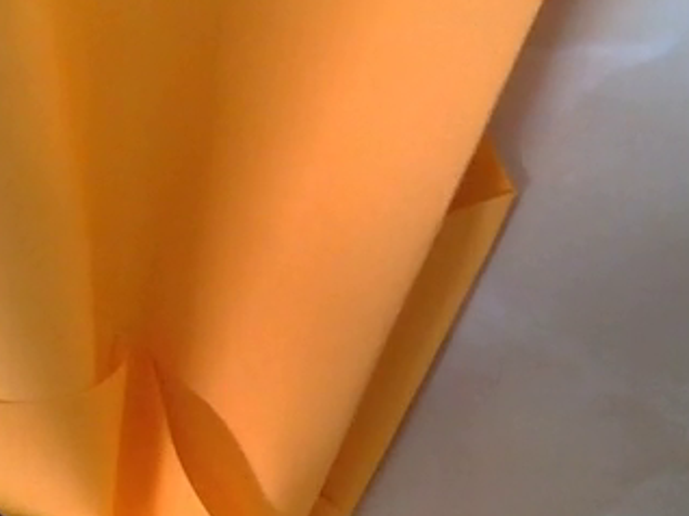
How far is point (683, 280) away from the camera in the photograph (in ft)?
0.247

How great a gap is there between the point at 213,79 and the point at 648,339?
5.3 cm

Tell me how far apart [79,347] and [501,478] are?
50 millimetres

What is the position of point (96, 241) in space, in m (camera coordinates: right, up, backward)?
(-0.031, 0.002, -0.103)

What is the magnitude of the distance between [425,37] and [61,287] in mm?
50

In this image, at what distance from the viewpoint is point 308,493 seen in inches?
3.72

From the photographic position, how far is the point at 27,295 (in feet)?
0.317

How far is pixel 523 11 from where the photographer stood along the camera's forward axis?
7.8 cm

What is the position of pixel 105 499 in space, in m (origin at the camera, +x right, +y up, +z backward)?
(-0.029, -0.029, -0.101)

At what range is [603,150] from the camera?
0.079 m

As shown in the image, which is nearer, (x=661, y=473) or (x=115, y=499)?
(x=661, y=473)

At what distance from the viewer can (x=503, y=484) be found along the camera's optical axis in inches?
3.42

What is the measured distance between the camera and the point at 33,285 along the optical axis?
9.7 centimetres

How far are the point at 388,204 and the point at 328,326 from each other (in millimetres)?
15

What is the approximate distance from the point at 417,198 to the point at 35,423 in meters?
0.051

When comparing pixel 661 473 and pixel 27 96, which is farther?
pixel 27 96

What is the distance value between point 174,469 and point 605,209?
0.060 metres

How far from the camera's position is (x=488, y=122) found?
0.085 m

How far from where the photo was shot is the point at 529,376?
8.4cm

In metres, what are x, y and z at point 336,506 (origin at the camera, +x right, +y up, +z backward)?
(-0.001, -0.029, -0.098)

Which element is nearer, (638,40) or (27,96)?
(638,40)
